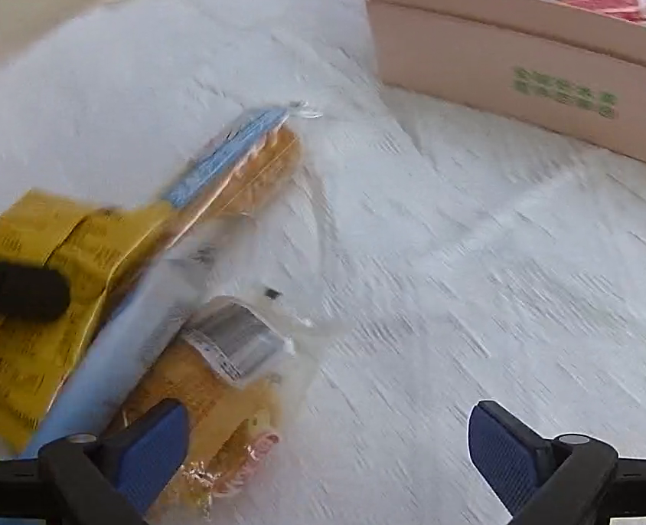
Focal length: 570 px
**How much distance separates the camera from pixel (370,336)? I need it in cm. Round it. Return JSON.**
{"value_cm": 20}

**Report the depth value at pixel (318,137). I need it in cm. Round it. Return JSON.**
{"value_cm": 27}

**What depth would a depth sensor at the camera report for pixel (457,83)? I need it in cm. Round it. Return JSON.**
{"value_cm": 25}

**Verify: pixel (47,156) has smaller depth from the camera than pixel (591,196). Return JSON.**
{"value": false}

